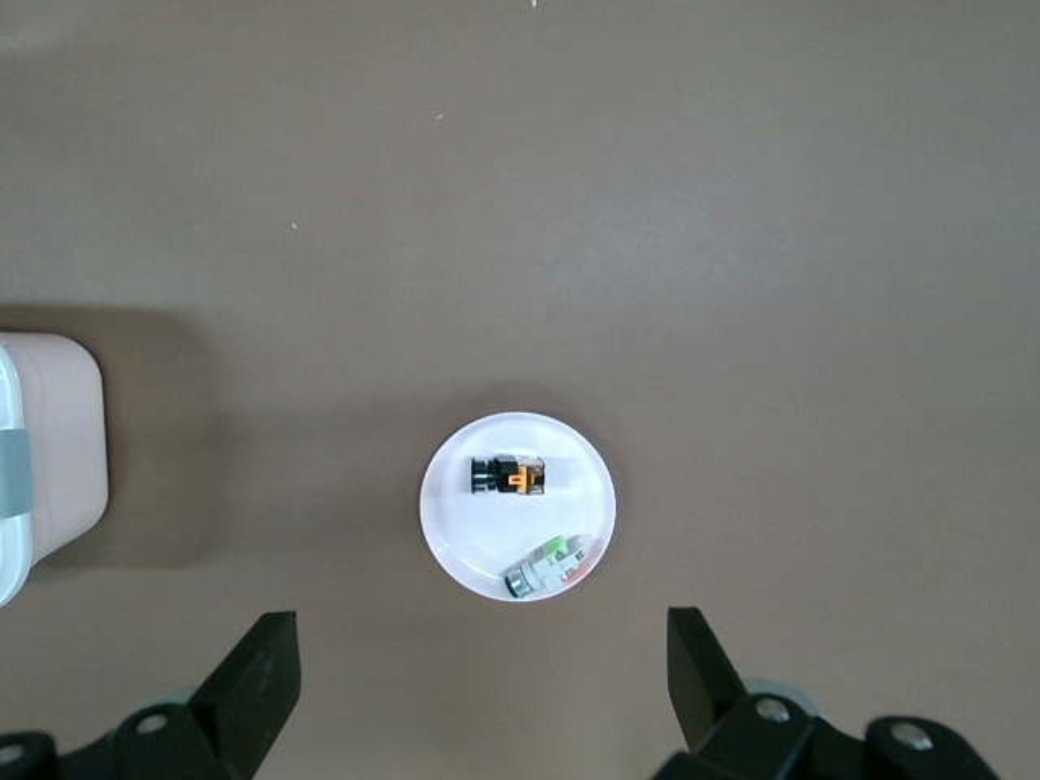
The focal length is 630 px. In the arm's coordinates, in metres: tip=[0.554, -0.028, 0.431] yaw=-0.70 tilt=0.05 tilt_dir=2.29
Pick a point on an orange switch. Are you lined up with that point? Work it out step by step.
Orange switch: at (512, 478)
Where the gripper would land: (529, 405)
Offset right in the image ≈ -0.015 m
Offset up in the image ≈ -0.061 m
Image right, in the arm's axes = (cos(yaw), sin(yaw)) = (cos(-0.70), sin(-0.70)) = (0.765, -0.644)
Image up, in the arm's axes = (-sin(yaw), cos(yaw)) = (0.644, 0.765)
Move = offset right · image right + offset up · image up = -0.015 · (0.765, -0.644) + (-0.061) · (0.644, 0.765) = (-0.051, -0.037) m
Goal = tip + move = (0.554, -0.028) + (-0.051, -0.037) = (0.503, -0.065) m
Distance to move = √((-0.051)² + (-0.037)²) = 0.063 m
Lined up (within 0.02 m)? 0.063 ≥ 0.02, so no
